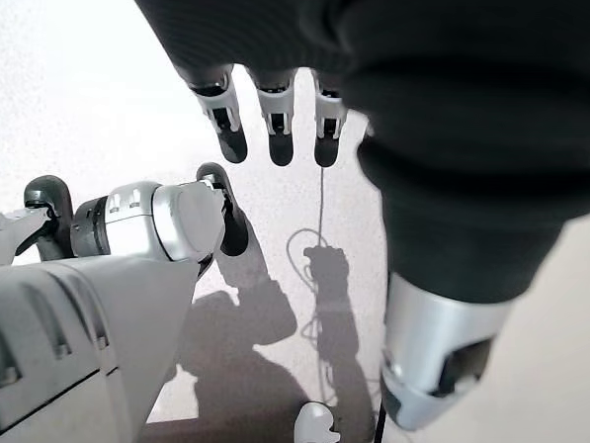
Of the spot at pixel (585,277) and the spot at pixel (117,130), the one farther from the camera is the spot at pixel (117,130).
Measured in 3D, the distance from the spot at pixel (16,101) to the spot at pixel (537,434) is 37.8 inches.
The spot at pixel (82,121) is at a depth of 23.0 inches.
Seen from the camera, the spot at pixel (344,401) lies at a depth of 27.4 inches.
